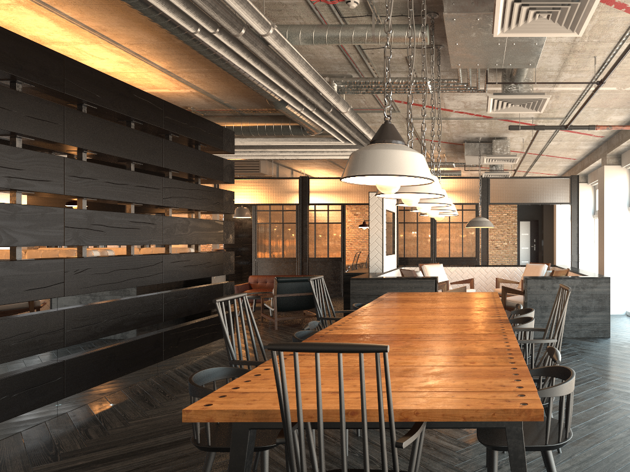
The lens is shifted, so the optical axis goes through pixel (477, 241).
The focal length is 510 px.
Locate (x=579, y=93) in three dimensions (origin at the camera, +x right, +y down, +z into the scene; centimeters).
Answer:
(123, -178, 618)

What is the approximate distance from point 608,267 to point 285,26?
6846mm

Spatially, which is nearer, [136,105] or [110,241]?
[110,241]

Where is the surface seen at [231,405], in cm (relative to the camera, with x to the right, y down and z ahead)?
(-80, 54, 166)

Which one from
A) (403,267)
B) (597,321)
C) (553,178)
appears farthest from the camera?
(553,178)

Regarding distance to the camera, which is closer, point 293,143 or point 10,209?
point 10,209

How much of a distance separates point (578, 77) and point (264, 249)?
9.30 metres

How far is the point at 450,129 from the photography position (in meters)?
8.16

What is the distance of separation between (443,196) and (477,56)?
2027mm

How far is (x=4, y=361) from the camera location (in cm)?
339

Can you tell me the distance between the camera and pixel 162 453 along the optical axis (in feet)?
10.5

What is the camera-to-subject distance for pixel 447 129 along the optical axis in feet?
26.6

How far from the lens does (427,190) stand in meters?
2.53

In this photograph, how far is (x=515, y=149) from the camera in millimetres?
9948

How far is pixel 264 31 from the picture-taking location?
336 centimetres

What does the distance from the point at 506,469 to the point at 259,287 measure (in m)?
8.79

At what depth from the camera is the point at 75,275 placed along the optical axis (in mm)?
3985

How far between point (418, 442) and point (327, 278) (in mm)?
11073

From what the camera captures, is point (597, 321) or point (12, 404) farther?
point (597, 321)

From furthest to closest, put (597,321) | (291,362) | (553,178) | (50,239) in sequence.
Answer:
(553,178)
(597,321)
(50,239)
(291,362)

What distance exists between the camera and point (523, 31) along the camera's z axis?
340 centimetres

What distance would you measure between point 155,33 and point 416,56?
222 centimetres

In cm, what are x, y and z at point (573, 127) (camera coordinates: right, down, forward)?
(121, -145, 652)
